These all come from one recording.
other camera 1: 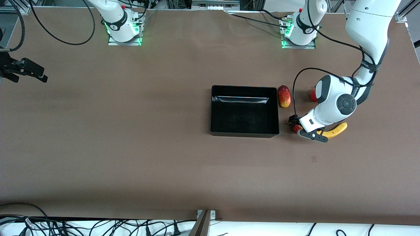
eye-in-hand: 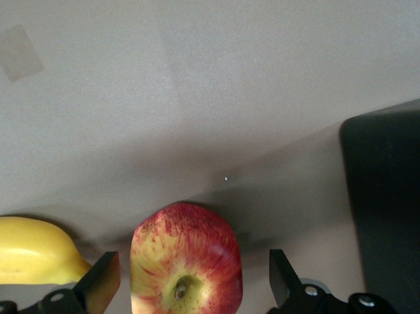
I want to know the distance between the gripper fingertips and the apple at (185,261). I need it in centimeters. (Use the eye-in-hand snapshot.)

About 3 centimeters from the apple at (185,261).

